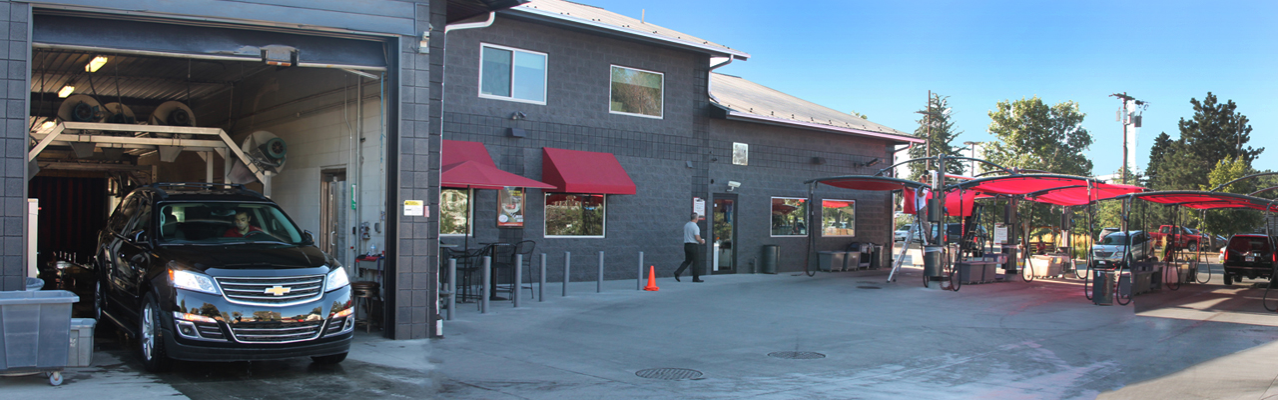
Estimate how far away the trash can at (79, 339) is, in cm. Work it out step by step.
Edges: (83, 317), (79, 367)
Real size ≈ 40.2 cm
Apparent size = √((83 - 79)² + (367 - 317)²) = 50 px
Focal length ≈ 830 px
Depth = focal length × real size / apparent size = 830 × 40.2 / 50 = 667.3 cm
